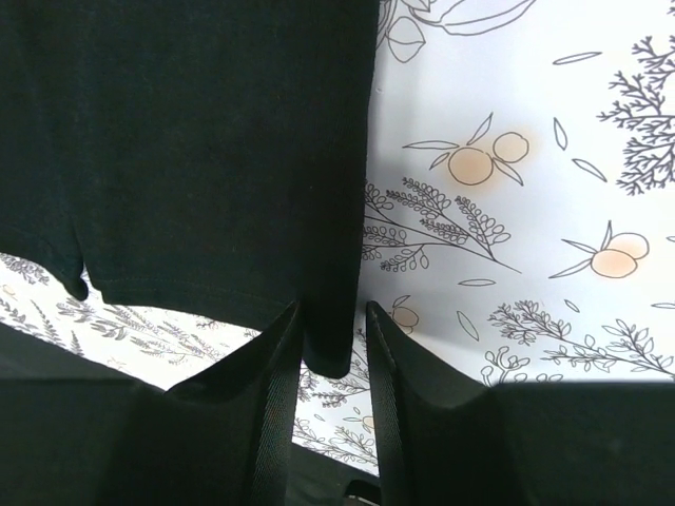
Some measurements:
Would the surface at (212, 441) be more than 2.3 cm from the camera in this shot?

yep

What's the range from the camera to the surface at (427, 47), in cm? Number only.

9.9

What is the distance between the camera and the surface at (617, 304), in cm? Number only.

11.8

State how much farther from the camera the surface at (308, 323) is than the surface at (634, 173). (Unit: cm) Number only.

5.9

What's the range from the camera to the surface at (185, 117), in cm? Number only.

12.9

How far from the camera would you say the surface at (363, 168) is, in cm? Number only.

11.9

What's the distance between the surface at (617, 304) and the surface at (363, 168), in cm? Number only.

8.3

